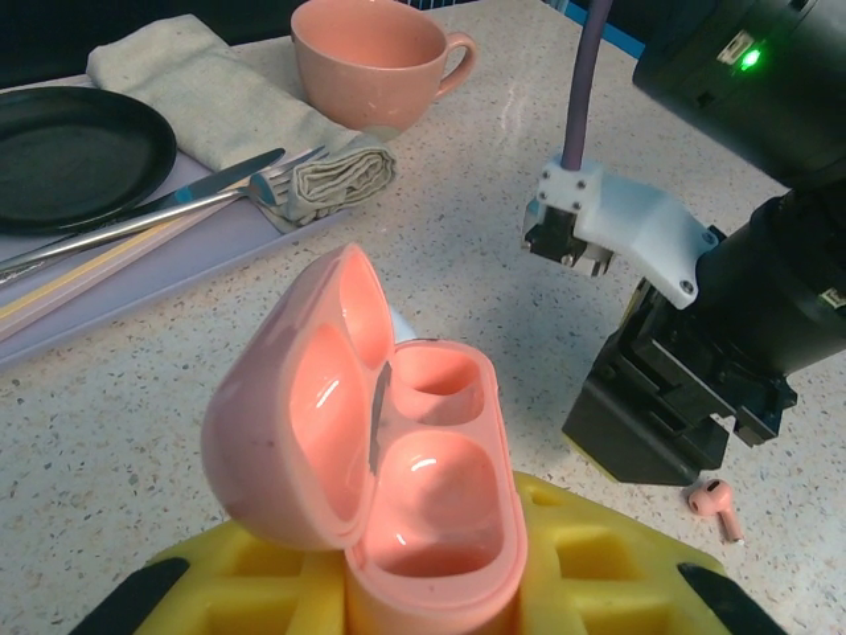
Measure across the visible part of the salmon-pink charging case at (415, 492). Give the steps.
True size ~ 4.3 cm
Endpoints: (255, 336), (516, 591)
Apparent size = sqrt((516 - 255)**2 + (591 - 336)**2) = 365 px
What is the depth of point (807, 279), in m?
0.166
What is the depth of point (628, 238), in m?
0.199
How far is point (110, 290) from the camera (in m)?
0.295
